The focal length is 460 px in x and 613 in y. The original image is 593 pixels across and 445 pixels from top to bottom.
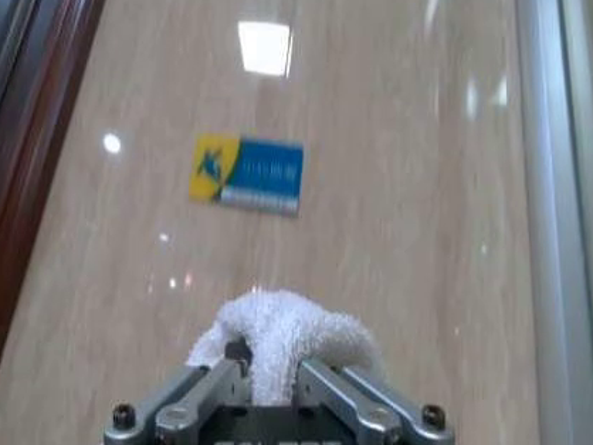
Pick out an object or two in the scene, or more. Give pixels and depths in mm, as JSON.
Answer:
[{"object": "glossy wall", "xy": [348, 68], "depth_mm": 562}]

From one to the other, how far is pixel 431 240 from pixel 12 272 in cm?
45.2

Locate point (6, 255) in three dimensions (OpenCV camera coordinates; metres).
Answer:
(-0.323, 0.028, 0.481)

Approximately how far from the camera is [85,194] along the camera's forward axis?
514 millimetres

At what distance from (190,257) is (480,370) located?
0.295 m

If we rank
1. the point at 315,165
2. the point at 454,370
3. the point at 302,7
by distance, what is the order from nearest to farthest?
the point at 454,370
the point at 315,165
the point at 302,7

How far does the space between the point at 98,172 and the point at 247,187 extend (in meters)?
0.180

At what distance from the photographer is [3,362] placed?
1.491 ft

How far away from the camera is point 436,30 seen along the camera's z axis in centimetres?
57.4

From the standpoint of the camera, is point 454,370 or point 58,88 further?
point 58,88

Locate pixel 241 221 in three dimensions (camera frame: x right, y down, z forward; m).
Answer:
(-0.060, -0.001, 0.503)

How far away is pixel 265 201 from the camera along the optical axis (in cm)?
50.9

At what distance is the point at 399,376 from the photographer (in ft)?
1.493

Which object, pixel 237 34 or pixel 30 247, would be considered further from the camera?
pixel 237 34

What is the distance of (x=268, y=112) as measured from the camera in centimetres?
54.6

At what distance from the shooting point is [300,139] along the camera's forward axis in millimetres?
533

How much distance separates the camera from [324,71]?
56.1cm

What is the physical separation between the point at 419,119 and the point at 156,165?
30.3 cm
